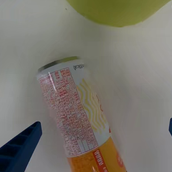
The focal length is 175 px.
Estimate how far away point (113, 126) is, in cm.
21.2
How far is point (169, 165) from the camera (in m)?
0.22
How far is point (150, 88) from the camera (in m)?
0.23
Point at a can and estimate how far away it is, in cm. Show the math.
Pixel: (81, 134)
Edges: (62, 136), (107, 120)
Apparent span = sqrt((107 - 62)^2 + (136 - 120)^2) = 48 px
Real span ≈ 4.5 cm
Distance from the camera = focal length * real span / apparent span = 175 * 4.5 / 48 = 16.4 cm
